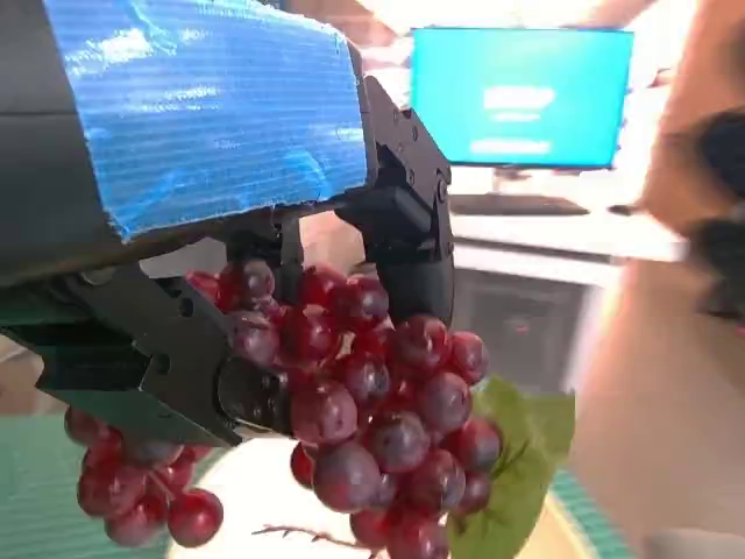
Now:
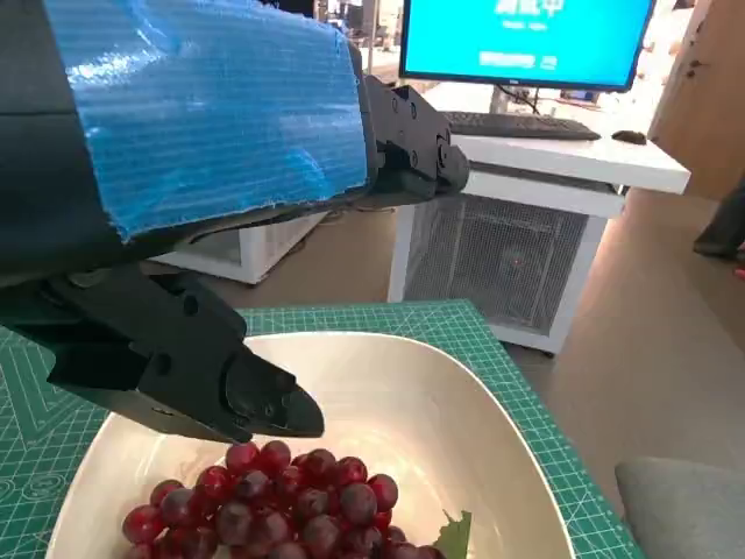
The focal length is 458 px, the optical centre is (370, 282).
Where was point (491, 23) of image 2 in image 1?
[490, 115]
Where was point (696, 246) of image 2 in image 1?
[698, 307]
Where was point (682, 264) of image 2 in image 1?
[683, 327]
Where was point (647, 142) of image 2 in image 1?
[637, 215]
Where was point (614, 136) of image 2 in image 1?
[606, 210]
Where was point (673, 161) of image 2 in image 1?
[662, 232]
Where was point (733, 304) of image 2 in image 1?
[739, 366]
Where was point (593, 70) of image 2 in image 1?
[579, 153]
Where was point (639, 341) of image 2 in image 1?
[648, 407]
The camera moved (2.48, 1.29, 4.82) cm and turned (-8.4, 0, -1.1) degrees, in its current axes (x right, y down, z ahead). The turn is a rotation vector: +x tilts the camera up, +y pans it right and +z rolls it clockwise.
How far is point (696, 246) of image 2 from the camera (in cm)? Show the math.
In image 1: (698, 307)
Lens distortion: small
With the camera's turn undone = (698, 307) rotated by (8.4, 0, 1.1) degrees = (699, 246)
Shift in x = 699 - 696 = 3 px, too small to triangulate
Estimated depth ≈ 275.9 cm
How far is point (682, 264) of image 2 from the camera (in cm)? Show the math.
In image 1: (683, 327)
Lens distortion: small
With the camera's turn undone = (683, 327) rotated by (8.4, 0, 1.1) degrees = (681, 266)
Shift in y = 266 - 264 = 2 px, too small to triangulate
Estimated depth ≈ 264.1 cm
